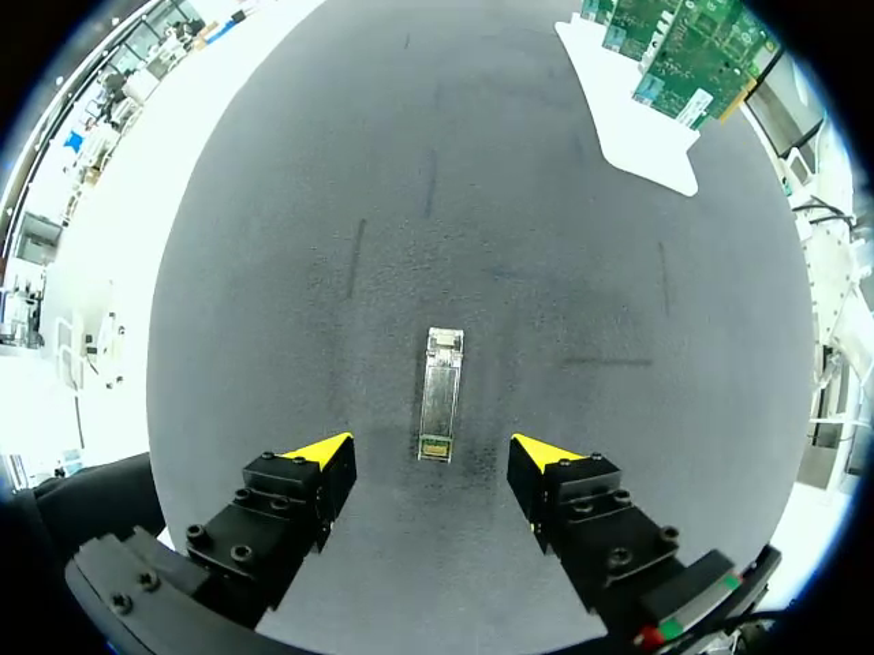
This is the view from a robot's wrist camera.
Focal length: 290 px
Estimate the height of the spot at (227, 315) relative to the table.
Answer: about 0 mm
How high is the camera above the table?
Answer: about 124 mm
